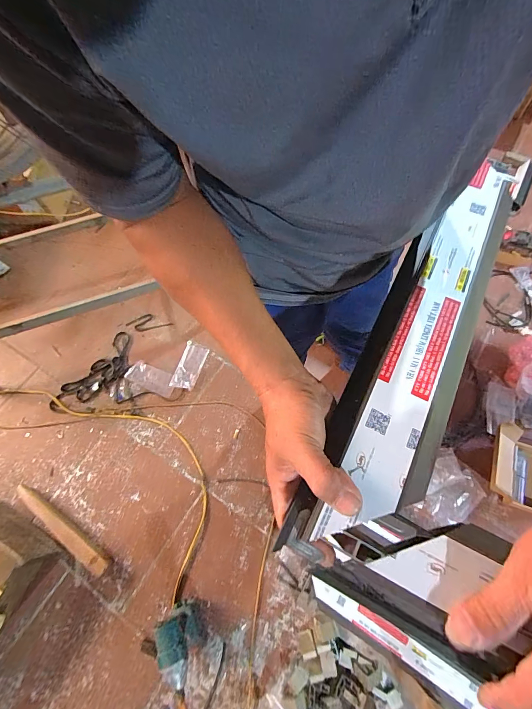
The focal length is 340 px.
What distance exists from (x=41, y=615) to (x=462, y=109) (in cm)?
139.1

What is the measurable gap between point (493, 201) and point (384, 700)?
3.804 ft

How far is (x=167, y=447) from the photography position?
116.0cm

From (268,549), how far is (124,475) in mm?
526

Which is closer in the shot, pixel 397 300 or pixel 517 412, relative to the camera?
pixel 397 300

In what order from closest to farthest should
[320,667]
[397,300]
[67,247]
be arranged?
[397,300] < [320,667] < [67,247]

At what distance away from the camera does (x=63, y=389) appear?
124.7 cm

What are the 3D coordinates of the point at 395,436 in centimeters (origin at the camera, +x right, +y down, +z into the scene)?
(10.9, 6.9, 28.7)

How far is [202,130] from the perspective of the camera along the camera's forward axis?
0.200 metres

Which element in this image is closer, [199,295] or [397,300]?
[199,295]

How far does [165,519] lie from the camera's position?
1064mm

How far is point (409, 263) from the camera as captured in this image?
1.380 feet

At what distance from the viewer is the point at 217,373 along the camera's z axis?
1265mm

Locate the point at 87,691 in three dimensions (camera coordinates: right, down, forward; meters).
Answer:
(-0.470, 0.887, 0.893)

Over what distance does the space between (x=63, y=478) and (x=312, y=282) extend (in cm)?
111.6

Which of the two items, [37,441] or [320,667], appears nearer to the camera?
[320,667]

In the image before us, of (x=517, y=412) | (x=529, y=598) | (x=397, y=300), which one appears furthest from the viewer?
(x=517, y=412)

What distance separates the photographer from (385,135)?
227 mm

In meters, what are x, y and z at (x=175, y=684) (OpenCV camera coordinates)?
(-0.192, 0.701, 0.722)

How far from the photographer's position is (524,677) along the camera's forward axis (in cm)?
21.2

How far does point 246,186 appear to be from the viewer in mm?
252

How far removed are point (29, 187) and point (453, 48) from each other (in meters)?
1.037

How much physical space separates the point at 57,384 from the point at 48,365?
0.101m
